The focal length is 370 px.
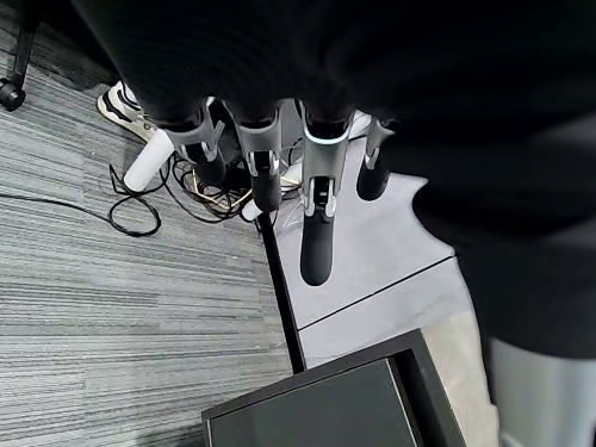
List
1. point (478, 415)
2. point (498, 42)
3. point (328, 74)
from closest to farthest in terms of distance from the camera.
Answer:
point (498, 42)
point (328, 74)
point (478, 415)

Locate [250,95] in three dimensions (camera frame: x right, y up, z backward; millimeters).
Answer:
(-11, 30, -92)

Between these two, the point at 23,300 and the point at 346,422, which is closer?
the point at 346,422

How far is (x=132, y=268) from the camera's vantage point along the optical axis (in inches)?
33.56

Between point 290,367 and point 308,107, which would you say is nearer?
point 308,107

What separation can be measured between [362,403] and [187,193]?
0.851 metres

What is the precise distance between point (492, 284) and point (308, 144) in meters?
0.073

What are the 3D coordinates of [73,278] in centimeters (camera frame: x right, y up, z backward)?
(-45.2, -11.2, -75.2)

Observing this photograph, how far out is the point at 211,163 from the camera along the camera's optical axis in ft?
0.485

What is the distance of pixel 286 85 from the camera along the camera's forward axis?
0.283 feet

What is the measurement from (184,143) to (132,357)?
2.461 feet

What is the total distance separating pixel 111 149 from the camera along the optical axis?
0.977 m

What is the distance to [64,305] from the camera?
71.6 cm

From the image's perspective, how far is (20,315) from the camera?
25.84 inches

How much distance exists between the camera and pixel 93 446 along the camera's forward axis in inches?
24.75

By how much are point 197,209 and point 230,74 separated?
40.88 inches

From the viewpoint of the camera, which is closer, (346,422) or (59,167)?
(346,422)

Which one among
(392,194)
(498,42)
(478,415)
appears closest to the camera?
(498,42)

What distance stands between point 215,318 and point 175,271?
0.511ft

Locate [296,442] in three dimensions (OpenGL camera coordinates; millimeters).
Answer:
(-3, -264, -426)

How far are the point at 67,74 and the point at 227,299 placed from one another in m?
0.699

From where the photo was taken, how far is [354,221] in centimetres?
98.1

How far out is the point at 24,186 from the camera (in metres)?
0.778
